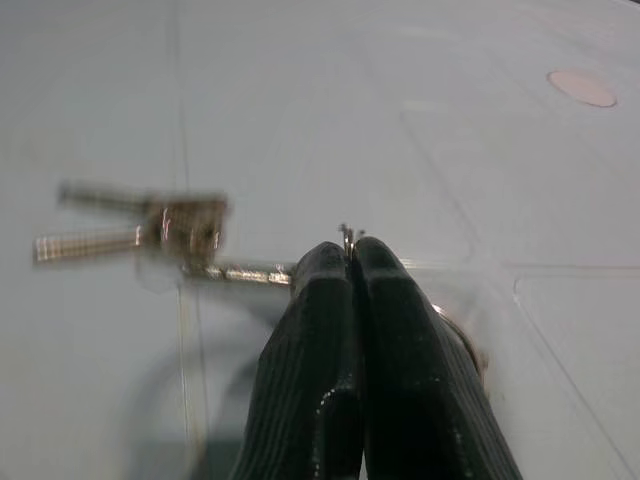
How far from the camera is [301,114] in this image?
7.43 inches

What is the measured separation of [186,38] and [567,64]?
0.272 metres

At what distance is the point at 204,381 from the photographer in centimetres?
10.4

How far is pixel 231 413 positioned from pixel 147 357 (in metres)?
0.026

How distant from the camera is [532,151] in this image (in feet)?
0.683

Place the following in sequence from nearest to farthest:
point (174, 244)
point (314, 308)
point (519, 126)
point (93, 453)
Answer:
point (314, 308) < point (93, 453) < point (174, 244) < point (519, 126)

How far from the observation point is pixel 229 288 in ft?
0.389

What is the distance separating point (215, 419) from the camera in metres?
0.098

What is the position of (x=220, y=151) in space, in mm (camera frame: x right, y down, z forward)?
(-39, -33, 159)

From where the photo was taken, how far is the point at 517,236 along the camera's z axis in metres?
0.161

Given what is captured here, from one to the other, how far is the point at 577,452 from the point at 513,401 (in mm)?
19

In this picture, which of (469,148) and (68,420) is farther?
(469,148)

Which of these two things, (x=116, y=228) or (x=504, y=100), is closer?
(x=116, y=228)

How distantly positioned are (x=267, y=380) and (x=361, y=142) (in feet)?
0.453

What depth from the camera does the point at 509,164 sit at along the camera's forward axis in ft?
0.642

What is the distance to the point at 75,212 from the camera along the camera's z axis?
0.125m

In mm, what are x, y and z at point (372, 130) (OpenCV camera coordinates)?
(25, -49, 191)

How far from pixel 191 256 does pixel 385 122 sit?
12.1 cm

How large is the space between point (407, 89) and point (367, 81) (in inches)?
0.91

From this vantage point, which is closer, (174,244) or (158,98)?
(174,244)

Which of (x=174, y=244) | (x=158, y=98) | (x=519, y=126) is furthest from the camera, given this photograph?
(x=519, y=126)

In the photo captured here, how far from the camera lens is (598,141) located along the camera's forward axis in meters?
0.230

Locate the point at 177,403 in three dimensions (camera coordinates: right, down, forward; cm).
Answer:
(-3.5, 4.1, 9.9)
